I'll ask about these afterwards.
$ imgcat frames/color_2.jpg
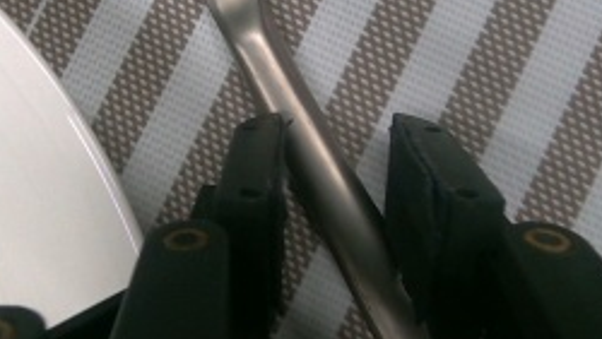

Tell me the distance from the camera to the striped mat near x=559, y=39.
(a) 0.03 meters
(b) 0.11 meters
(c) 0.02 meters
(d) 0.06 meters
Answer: (b)
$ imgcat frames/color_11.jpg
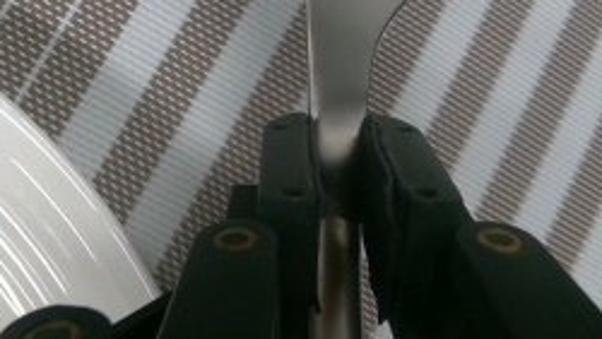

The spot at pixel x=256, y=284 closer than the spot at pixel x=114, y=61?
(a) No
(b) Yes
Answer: (b)
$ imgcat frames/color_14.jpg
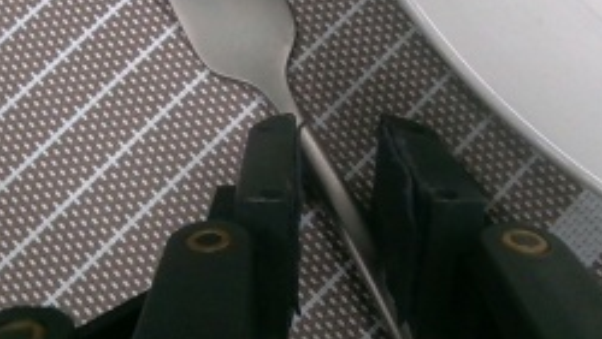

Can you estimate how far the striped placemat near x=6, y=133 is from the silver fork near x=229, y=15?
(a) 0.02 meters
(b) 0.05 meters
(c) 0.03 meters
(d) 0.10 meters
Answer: (b)
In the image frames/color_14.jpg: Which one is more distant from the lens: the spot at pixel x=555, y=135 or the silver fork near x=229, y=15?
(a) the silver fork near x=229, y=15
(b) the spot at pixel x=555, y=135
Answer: (a)
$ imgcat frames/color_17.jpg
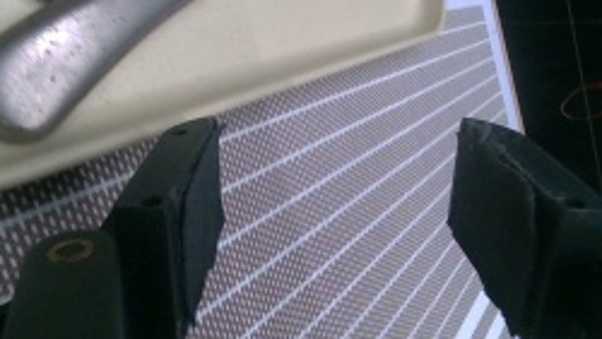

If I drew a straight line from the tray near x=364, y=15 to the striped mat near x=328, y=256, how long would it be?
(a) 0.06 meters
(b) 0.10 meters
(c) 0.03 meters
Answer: (b)
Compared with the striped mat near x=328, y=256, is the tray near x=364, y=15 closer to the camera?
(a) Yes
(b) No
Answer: (b)
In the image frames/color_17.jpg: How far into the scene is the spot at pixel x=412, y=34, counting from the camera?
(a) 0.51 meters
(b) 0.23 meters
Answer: (b)
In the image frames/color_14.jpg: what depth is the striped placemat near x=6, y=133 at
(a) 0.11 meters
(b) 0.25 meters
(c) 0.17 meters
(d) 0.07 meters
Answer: (a)
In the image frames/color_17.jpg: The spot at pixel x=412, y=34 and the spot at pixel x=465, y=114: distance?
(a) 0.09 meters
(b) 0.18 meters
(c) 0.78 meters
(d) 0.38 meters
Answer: (a)
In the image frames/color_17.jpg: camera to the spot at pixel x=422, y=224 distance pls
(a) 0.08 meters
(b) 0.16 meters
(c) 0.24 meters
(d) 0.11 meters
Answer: (c)
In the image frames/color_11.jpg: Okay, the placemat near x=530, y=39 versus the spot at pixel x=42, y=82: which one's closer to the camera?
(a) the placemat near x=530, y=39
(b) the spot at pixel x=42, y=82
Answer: (b)
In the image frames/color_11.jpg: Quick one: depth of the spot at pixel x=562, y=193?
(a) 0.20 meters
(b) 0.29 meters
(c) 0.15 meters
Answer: (c)
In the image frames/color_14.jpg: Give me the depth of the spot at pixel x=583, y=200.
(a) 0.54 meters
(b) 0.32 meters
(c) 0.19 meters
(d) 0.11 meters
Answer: (d)
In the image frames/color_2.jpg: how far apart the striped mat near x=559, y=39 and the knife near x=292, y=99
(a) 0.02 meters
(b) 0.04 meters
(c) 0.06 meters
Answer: (c)
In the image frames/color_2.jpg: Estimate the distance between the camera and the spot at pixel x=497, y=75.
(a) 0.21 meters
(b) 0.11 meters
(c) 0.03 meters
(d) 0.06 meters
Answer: (b)
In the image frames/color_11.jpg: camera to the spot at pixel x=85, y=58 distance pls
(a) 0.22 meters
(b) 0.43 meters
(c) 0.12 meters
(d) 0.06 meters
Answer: (c)
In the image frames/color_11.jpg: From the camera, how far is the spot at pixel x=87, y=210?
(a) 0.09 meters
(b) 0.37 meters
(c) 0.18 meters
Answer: (a)
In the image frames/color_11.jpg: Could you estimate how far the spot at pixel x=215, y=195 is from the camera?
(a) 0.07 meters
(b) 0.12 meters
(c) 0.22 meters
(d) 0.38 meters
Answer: (b)
